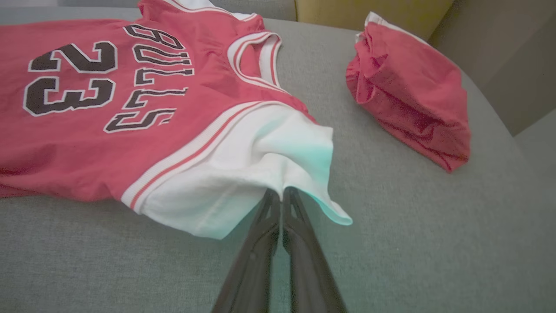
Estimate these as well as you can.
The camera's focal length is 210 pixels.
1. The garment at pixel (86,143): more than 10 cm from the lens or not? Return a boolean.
true
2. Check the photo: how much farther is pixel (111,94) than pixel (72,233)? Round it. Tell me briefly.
Around 6 cm deeper.
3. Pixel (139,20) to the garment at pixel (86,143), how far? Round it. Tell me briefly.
roughly 20 cm
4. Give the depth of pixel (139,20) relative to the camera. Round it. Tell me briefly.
Estimated at 26 cm.
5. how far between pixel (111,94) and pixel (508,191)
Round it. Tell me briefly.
Somewhere around 44 cm.
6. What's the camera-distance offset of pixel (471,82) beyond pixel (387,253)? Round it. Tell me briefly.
by 19 cm
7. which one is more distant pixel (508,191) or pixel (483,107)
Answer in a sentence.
It would be pixel (483,107).
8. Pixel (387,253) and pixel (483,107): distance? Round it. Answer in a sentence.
They're about 32 cm apart.
